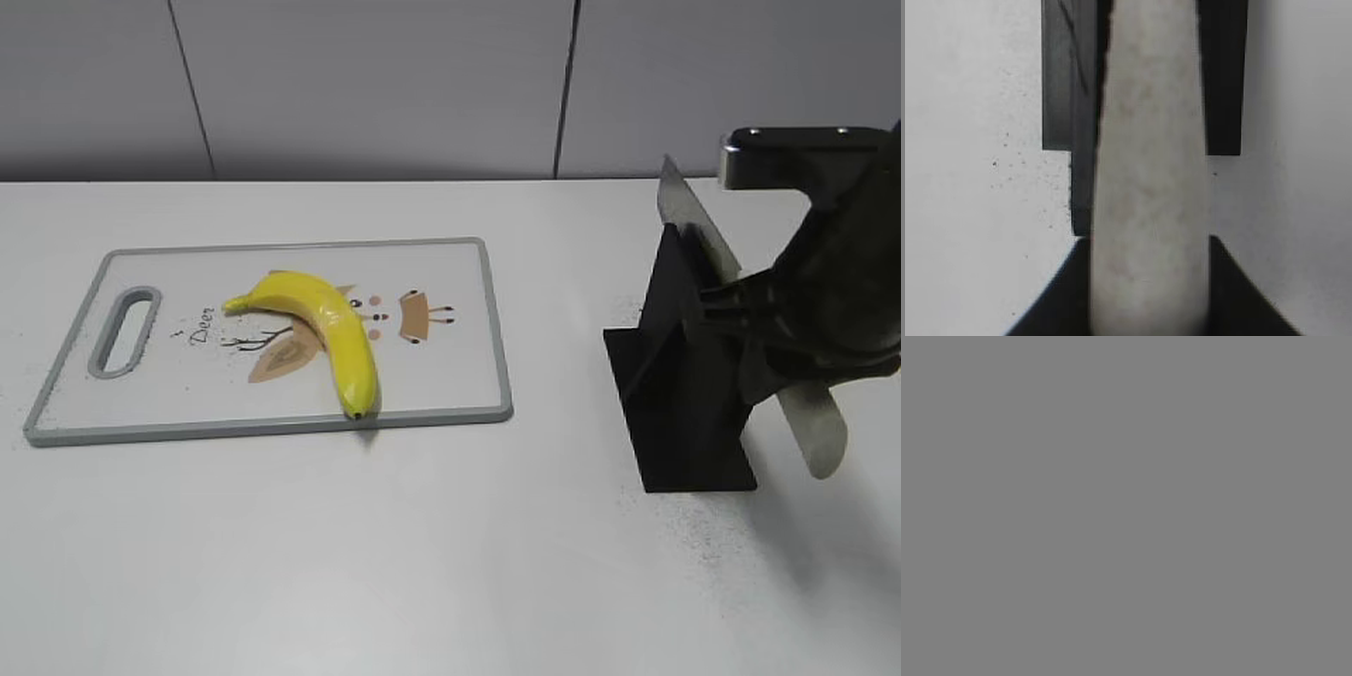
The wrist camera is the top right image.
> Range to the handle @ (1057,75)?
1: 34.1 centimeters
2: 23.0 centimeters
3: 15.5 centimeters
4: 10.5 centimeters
2
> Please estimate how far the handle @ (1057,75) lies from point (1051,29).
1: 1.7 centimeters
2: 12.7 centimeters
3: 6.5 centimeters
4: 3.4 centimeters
1
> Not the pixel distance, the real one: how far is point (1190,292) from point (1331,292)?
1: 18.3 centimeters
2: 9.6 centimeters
1
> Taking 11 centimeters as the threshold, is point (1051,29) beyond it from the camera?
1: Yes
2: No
1
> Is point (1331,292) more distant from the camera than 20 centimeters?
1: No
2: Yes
2
